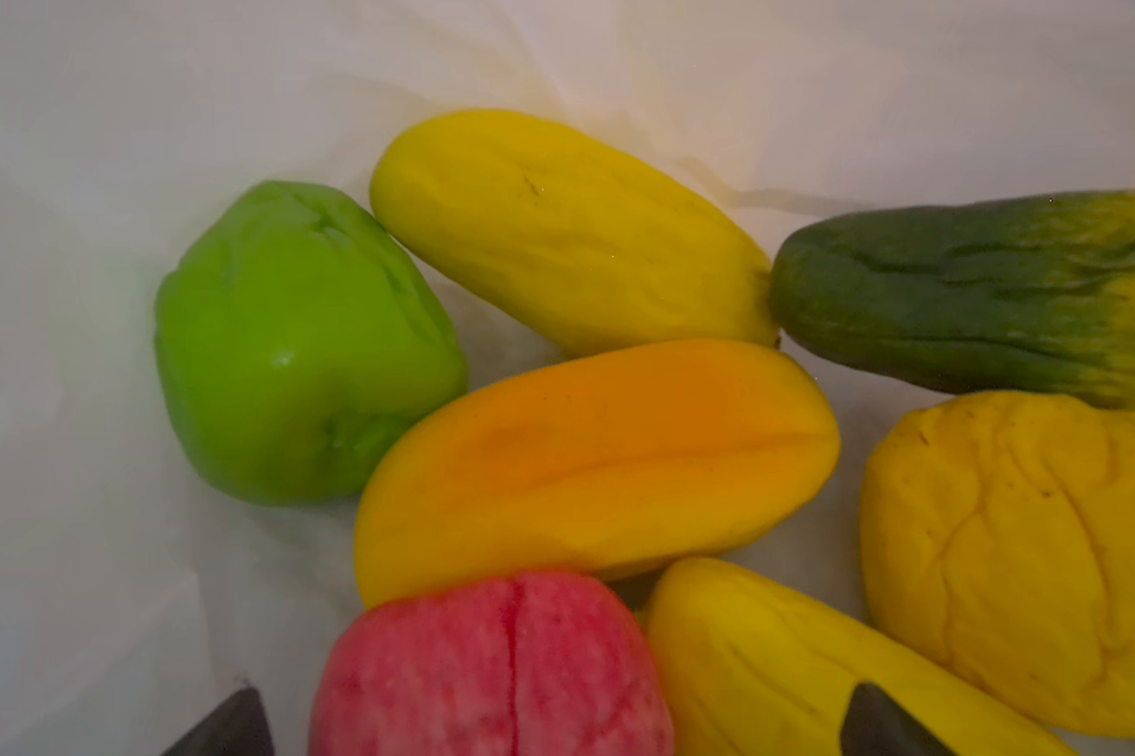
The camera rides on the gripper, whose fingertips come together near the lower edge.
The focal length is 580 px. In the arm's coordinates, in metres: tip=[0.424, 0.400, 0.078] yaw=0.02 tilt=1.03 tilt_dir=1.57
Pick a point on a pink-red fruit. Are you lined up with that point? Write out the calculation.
Pink-red fruit: pixel (490, 742)
Spot straight below the gripper: (545, 719)
Gap right in the image ≈ -0.009 m
Gap up in the image ≈ -0.003 m
Image right, in the arm's axes = (cos(yaw), sin(yaw)) = (cos(0.02), sin(0.02)) = (1.000, 0.020)
Image up, in the arm's axes = (-sin(yaw), cos(yaw)) = (-0.020, 1.000)
Move = gap right × image right + gap up × image up = -0.009 × (1.000, 0.020) + (-0.003) × (-0.020, 1.000) = (-0.009, -0.003) m
New position = tip + move = (0.424, 0.400) + (-0.009, -0.003) = (0.415, 0.397) m
Length of the move = √((-0.009)² + (-0.003)²) = 0.009 m
Lined up (within 0.02 m)? 0.009 < 0.02, so yes
